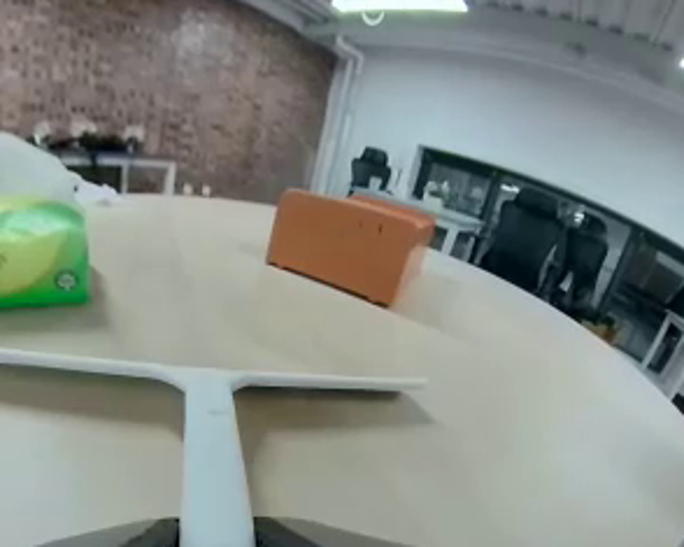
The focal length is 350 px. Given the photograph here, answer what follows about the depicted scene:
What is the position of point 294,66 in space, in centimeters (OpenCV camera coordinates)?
(-42.8, -248.2, 407.6)

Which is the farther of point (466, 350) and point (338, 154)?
point (338, 154)

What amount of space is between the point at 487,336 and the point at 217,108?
3.649 m

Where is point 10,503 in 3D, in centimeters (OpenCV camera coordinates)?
(-10.6, 7.6, 6.5)

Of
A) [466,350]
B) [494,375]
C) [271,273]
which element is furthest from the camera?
[271,273]

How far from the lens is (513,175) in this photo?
13.954 feet

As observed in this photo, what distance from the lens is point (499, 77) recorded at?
13.488ft

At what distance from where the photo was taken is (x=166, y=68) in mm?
2694

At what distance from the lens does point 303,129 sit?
4578 millimetres

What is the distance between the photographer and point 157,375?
5.61 inches

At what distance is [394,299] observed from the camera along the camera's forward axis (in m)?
0.358

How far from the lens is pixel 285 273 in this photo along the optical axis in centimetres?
37.3

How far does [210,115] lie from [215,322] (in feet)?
11.860

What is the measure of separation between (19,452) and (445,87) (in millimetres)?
5065

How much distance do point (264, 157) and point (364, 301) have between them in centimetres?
409.4

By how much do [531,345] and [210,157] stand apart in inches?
141.94

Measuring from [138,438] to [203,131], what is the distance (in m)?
3.672

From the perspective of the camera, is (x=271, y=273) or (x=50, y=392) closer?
(x=50, y=392)

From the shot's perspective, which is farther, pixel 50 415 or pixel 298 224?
pixel 298 224

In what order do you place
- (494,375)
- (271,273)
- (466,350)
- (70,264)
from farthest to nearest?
1. (271,273)
2. (466,350)
3. (494,375)
4. (70,264)

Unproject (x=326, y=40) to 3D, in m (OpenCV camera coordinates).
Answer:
(-0.022, -2.846, 4.176)

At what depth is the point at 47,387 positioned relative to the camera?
12.0cm

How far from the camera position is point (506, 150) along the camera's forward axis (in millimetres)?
4221
